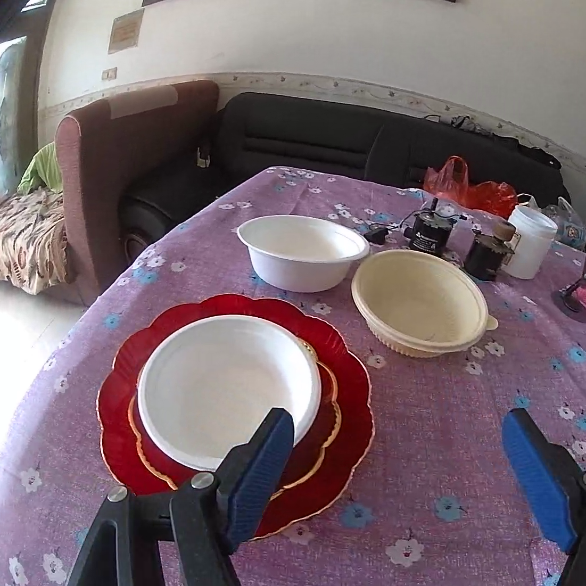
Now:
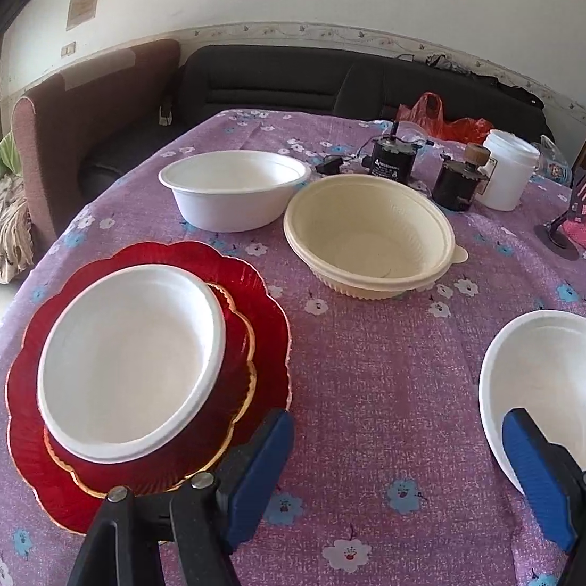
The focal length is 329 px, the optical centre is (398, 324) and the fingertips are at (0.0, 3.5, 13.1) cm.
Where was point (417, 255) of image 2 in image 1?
[457, 323]
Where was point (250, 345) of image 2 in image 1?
[334, 389]
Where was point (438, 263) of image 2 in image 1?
[475, 331]
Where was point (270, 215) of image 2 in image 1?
[334, 281]
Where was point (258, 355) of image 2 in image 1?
[341, 397]
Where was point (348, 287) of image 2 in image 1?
[402, 346]
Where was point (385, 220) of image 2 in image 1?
[430, 291]
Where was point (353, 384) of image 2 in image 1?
[409, 423]
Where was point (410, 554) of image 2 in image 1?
[452, 553]
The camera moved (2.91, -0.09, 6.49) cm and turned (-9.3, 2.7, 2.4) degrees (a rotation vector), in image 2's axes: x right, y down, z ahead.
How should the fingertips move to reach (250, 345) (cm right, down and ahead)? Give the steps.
In image 1: (334, 389)
Lens distortion: too large to triangulate
Depth by eye ≈ 18.4 cm
Right of the camera ≈ -9.0 cm
Down from the camera ≈ 1.3 cm
From the fingertips = (right, down, depth) - fingertips = (-9.0, 1.3, 18.4) - (0.0, 3.5, 13.1) = (-9.0, -2.2, 5.3) cm
Between the fingers? no
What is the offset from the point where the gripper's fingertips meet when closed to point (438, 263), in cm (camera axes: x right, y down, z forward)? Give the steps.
In image 1: (475, 331)
Lens distortion: small
Without the rotation = (475, 331) rotated by (9.3, -2.7, -2.4) degrees = (459, 275)
Shift in x = 459 - 438 = 21 px
Pixels from centre = 459 - 398 = 61 px
Depth = (focal length × move right - pixels from centre × move ahead) / shift = (329 × 2.91 - 61 × 6.49) / 21 = (957.39 - 395.89) / 21 = 561.5 / 21 = 26.7 cm
Right of the camera = (x - centre x) × depth / focal length = (438 - 398) × 26.7 / 329 = 3.2 cm
Down from the camera = (y - centre y) × depth / focal length = (263 - 324) × 26.7 / 329 = -5.0 cm
From the fingertips = (right, down, depth) - fingertips = (3.2, -5.0, 26.7) - (0.0, 3.5, 13.1) = (3.2, -8.5, 13.6) cm
Between the fingers? no
